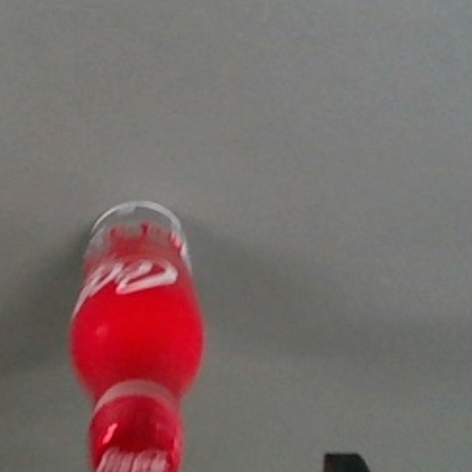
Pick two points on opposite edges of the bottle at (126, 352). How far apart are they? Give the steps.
True span ≈ 5.1 cm
Endpoints: (70, 352), (204, 352)
Span in pixels = 204 − 70 = 134 px
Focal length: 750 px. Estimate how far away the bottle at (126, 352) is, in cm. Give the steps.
Distance = focal length × true span / span in pixels = 750 × 5.1 / 134 = 28.5 cm
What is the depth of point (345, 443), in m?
0.43
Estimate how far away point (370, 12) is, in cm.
36.5
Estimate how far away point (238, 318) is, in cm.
40.4
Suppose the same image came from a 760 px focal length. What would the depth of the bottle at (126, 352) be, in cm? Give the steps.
Distance = focal length × true span / span in pixels = 760 × 5.1 / 134 = 28.9 cm
